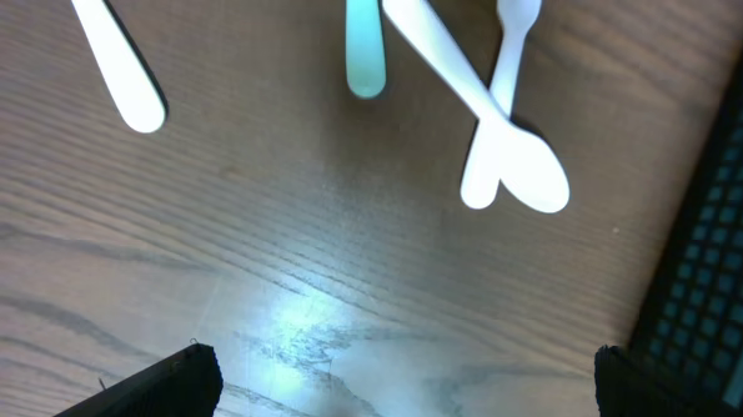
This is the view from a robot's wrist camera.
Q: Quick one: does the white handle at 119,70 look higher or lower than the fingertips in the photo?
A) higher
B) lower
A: A) higher
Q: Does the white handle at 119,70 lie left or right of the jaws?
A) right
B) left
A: B) left
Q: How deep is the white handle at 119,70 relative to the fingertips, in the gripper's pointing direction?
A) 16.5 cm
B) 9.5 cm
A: A) 16.5 cm
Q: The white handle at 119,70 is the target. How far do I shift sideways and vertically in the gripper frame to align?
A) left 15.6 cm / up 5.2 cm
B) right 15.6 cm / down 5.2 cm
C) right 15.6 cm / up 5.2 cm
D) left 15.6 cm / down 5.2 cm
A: A) left 15.6 cm / up 5.2 cm
